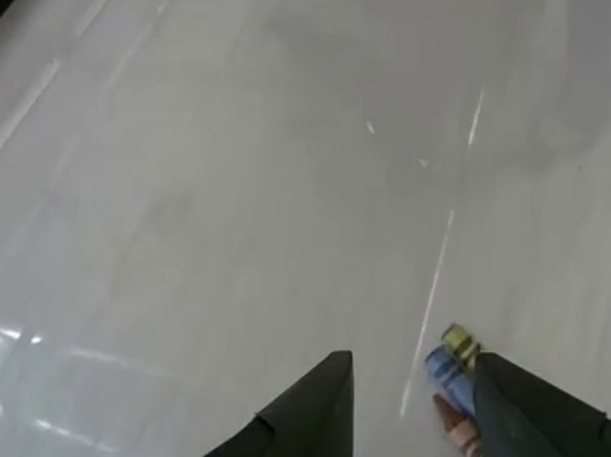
Depth-wise, along the approach, the blue crayon located at (450, 368) lies in front of the fingers by 6cm.
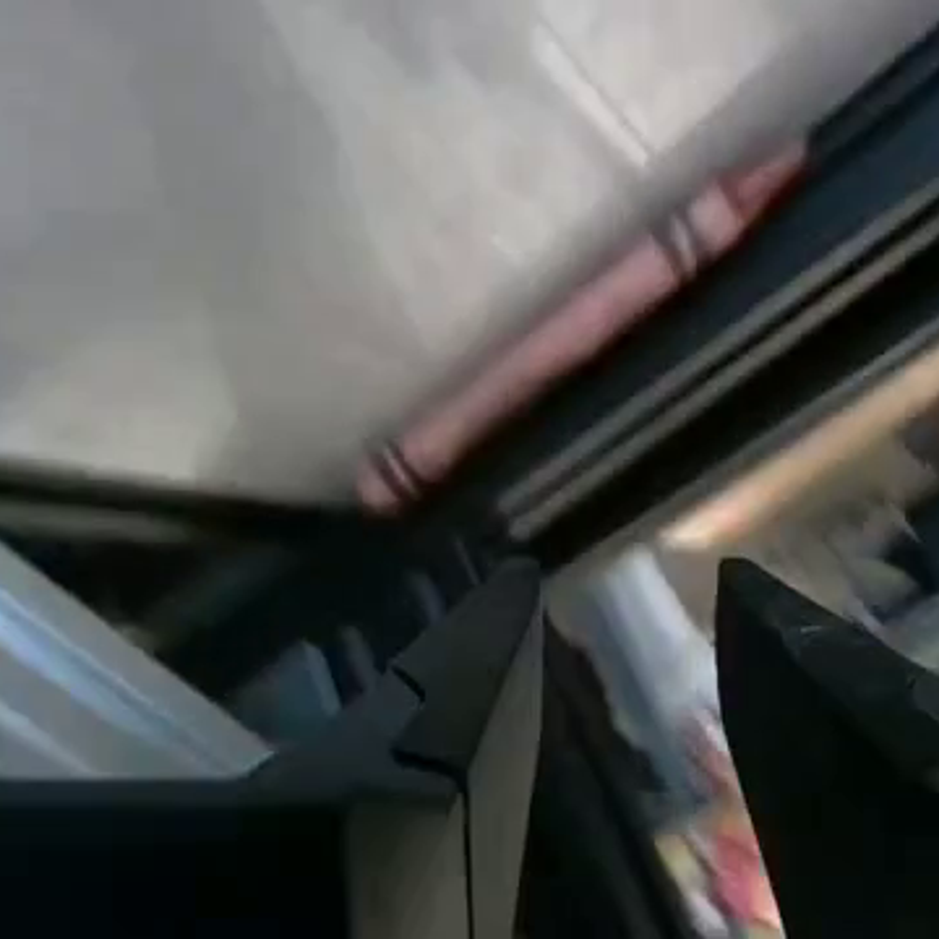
Depth-wise, along the approach, the pinkish crayon located at (585, 311) lies in front of the fingers by 4cm.
